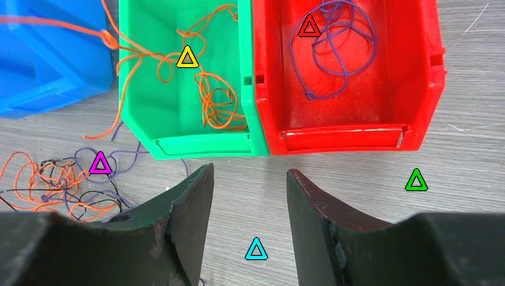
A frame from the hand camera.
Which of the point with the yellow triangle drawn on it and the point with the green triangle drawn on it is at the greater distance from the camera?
the point with the yellow triangle drawn on it
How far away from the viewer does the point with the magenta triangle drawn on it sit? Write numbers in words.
thirty-two centimetres
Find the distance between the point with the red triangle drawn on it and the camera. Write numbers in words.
twenty-six centimetres
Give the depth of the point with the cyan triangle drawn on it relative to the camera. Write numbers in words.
twenty-six centimetres
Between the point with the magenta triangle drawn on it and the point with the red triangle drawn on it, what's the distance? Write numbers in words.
twenty-nine centimetres
